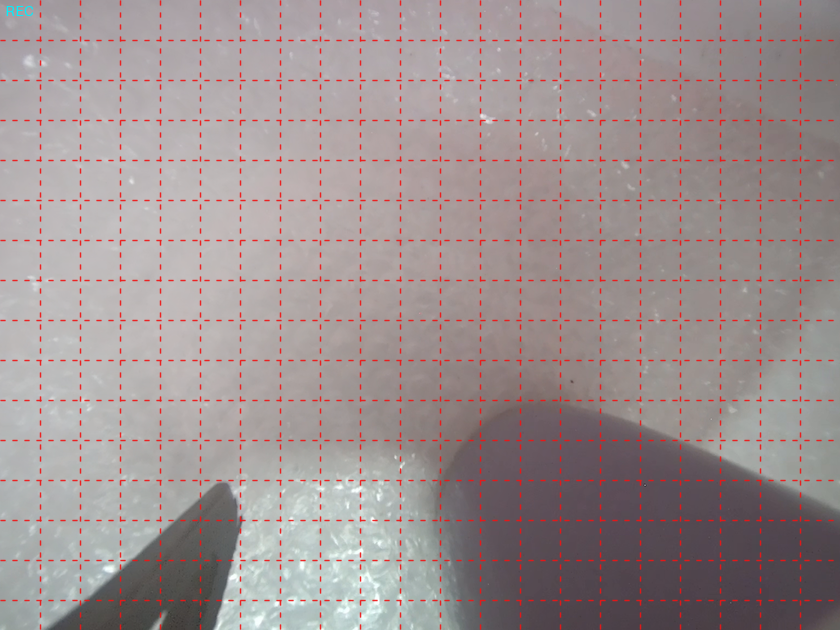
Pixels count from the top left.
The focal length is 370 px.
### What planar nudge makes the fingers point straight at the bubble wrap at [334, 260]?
That's 2.1 cm to the left and 4.7 cm up.

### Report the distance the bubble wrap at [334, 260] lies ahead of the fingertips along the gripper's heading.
4.2 cm more.

